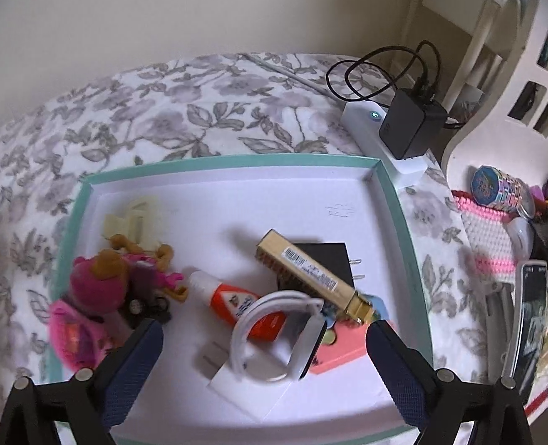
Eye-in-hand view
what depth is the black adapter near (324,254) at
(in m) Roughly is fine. about 0.18 m
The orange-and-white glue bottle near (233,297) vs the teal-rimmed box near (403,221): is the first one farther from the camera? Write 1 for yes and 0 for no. 0
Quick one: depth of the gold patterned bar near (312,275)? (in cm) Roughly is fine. about 14 cm
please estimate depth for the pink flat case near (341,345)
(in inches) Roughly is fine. about 6 in
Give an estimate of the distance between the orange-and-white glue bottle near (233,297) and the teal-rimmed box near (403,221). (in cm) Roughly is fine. about 15 cm
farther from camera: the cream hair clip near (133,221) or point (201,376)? the cream hair clip near (133,221)
